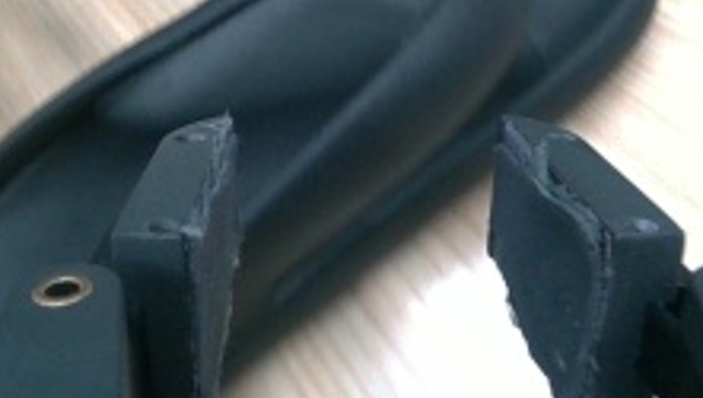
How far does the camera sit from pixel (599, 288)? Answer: 77mm
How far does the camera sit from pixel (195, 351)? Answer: 76mm
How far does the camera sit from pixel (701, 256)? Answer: 179mm
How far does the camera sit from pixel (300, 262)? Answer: 164mm
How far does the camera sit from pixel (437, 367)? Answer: 177mm
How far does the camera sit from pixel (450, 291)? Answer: 186mm
